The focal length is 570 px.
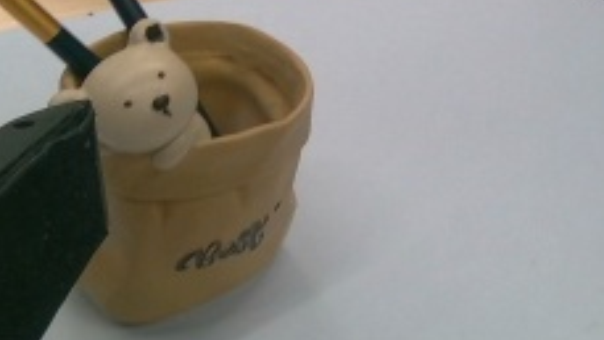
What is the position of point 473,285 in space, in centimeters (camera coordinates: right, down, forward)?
(6.9, 4.6, 23.4)

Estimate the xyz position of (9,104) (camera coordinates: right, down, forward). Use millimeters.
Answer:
(-136, -31, 270)

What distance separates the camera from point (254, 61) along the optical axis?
207mm

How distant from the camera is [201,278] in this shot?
7.50 inches

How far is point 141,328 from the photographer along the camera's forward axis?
0.658 feet

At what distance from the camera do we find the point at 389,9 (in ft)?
1.308

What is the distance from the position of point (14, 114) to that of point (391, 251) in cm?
18.1

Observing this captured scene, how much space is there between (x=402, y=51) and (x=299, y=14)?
2.89 inches

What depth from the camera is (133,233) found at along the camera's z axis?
6.69 inches

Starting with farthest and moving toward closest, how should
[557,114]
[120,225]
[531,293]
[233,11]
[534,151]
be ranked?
[233,11] > [557,114] > [534,151] > [531,293] > [120,225]

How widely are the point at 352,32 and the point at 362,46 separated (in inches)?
0.66

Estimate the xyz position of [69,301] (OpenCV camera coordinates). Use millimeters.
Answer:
(-79, 44, 203)

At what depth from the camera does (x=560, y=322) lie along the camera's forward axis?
0.746ft

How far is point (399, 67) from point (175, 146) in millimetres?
225

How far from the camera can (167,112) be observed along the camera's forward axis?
13.7 cm

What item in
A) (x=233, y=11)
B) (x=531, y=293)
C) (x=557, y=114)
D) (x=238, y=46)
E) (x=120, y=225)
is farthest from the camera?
(x=233, y=11)

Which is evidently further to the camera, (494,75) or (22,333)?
(494,75)

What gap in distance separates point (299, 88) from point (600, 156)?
205mm

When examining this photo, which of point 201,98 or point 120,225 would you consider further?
point 201,98

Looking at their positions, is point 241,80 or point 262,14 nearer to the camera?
point 241,80

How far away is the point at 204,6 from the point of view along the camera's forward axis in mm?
364

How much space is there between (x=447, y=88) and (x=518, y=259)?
12.5 centimetres

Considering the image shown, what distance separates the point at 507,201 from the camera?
0.273 meters
